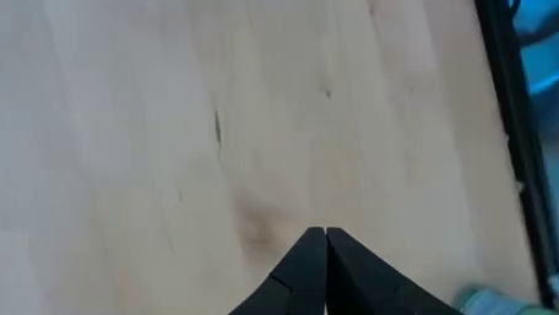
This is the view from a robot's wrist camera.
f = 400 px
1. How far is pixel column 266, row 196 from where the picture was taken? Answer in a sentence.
Along the camera's viewing axis, pixel column 266, row 196 is 29.8 cm out.
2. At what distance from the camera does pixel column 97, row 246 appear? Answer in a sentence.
The z-distance from the camera to pixel column 97, row 246 is 27.8 cm.
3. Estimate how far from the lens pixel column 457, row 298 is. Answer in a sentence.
Measured from the camera, pixel column 457, row 298 is 31.2 cm away.
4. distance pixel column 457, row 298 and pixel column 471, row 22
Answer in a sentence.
The distance from pixel column 457, row 298 to pixel column 471, row 22 is 23.1 cm.
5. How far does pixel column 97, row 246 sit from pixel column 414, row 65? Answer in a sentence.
The direct distance between pixel column 414, row 65 and pixel column 97, row 246 works out to 28.0 cm.
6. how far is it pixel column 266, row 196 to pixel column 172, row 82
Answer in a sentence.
Between pixel column 266, row 196 and pixel column 172, row 82, the distance is 10.9 cm.
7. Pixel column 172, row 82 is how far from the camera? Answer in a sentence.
In this image, the depth of pixel column 172, row 82 is roughly 29.5 cm.
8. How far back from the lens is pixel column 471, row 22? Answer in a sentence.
Pixel column 471, row 22 sits 33.6 cm from the camera.
